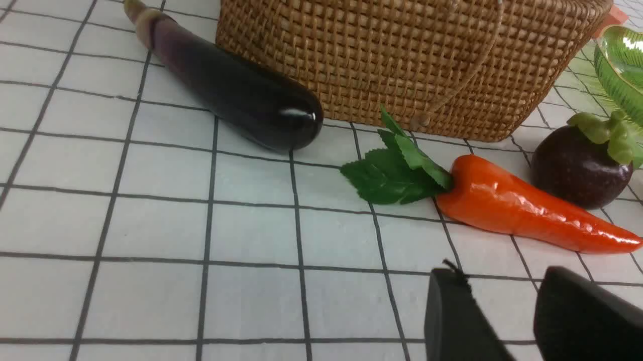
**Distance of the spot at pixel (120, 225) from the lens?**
I'd estimate 22.1 centimetres.

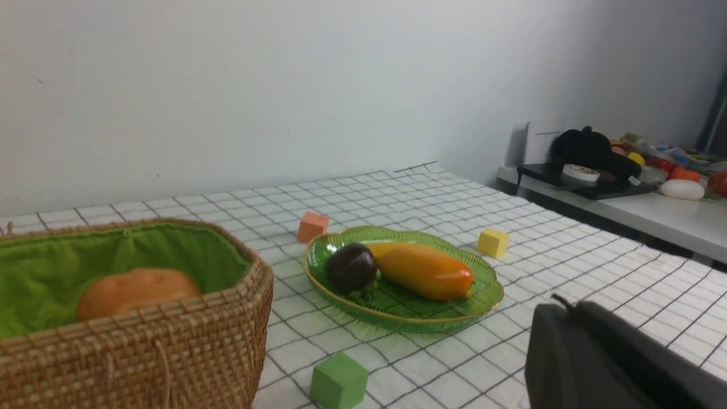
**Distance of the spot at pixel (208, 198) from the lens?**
I'd estimate 88.6 centimetres.

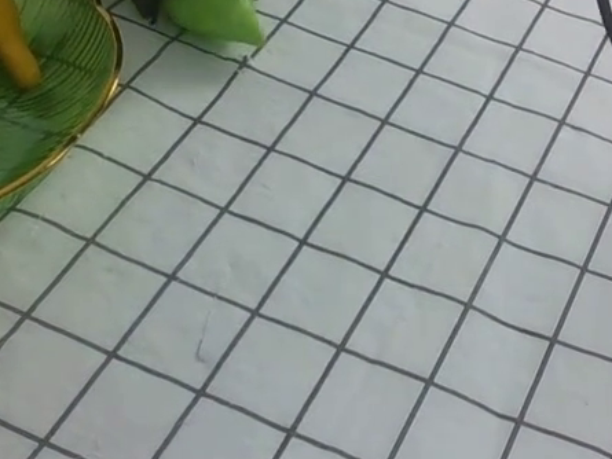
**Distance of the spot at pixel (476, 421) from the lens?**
I'd estimate 49.7 centimetres.

